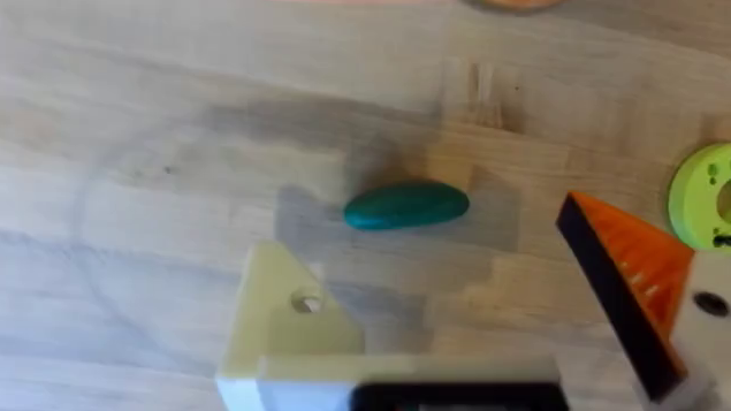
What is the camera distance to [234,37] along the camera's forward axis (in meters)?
0.30

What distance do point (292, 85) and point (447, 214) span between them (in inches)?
5.75

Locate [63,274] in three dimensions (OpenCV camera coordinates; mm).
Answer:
(-205, 47, 282)

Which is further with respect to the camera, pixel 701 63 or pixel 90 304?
pixel 701 63

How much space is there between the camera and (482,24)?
0.32 meters

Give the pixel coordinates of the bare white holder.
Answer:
(289,327)

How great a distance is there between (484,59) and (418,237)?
14.6 centimetres

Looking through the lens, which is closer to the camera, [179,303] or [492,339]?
[179,303]

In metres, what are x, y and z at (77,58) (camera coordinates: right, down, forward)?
(-0.198, -0.101, 0.288)

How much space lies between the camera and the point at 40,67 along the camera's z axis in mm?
284

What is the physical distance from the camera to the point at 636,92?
1.113ft

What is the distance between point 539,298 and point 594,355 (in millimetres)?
71

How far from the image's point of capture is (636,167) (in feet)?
1.12

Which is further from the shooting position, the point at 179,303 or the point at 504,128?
the point at 504,128

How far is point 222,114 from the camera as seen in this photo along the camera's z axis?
0.983ft

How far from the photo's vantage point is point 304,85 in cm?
30.8

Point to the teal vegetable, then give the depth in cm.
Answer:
[406,206], 29.1 cm

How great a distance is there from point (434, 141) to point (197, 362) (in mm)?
236

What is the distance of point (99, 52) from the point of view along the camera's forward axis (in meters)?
0.29
